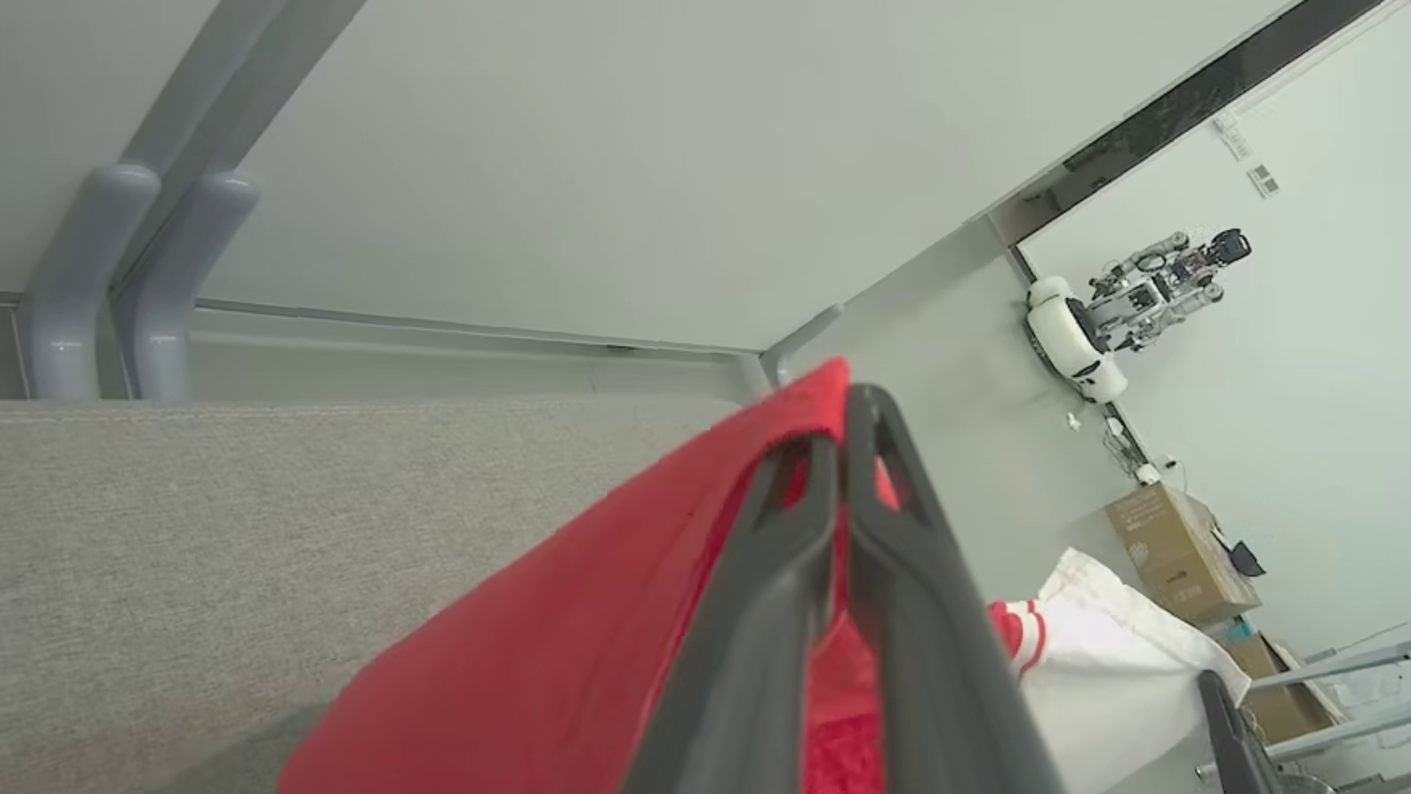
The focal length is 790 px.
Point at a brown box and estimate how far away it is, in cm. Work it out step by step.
Location: (1168, 525)
Edge pixels: (1141, 489), (1216, 620)
Apparent span = √((1216 − 1141)² + (620 − 489)²) = 151 px
Real span ≈ 55.4 cm
Distance from the camera = focal length × real span / apparent span = 790 × 55.4 / 151 = 289.8 cm
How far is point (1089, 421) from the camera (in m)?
3.826
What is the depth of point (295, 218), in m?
0.626
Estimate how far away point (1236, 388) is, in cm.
364.5
